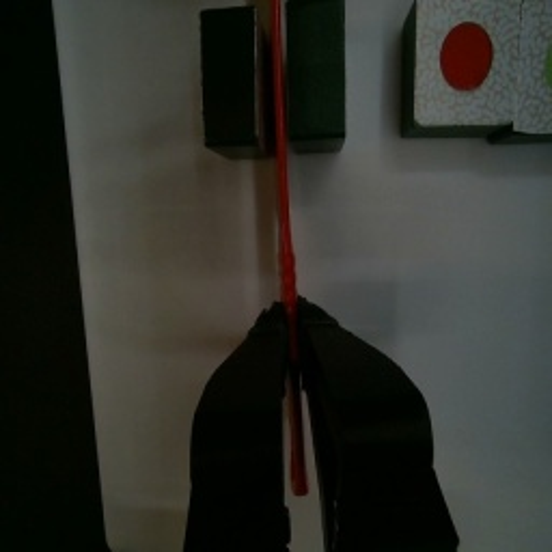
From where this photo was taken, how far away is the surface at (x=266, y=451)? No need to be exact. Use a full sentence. The surface at (x=266, y=451) has a depth from the camera of 7 cm.
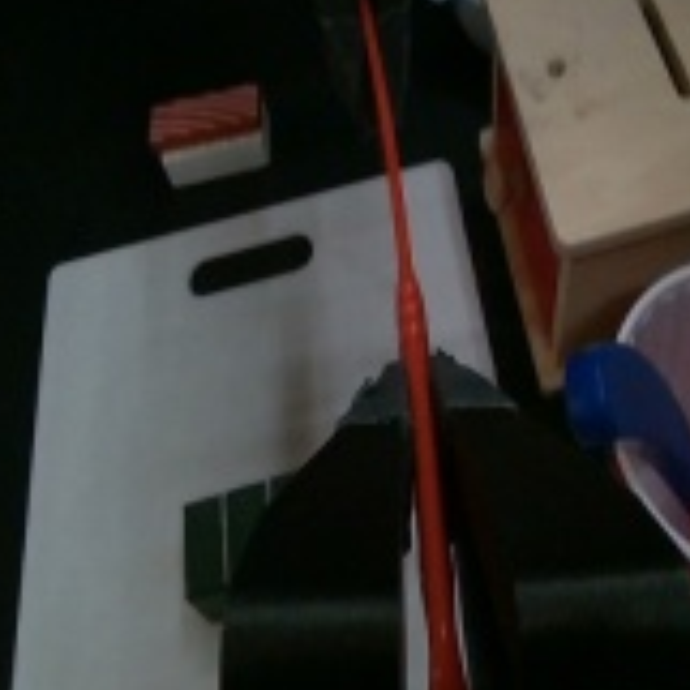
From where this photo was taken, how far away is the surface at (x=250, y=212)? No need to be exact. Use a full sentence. The surface at (x=250, y=212) has a depth from the camera of 43 cm.
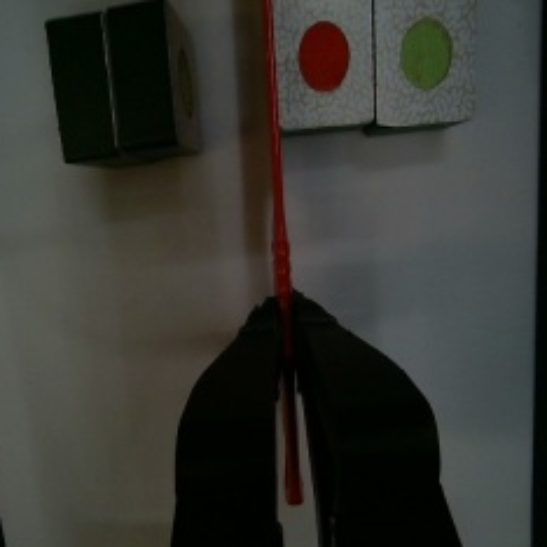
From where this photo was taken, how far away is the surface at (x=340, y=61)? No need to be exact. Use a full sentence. The surface at (x=340, y=61) has a depth from the camera of 12 cm.
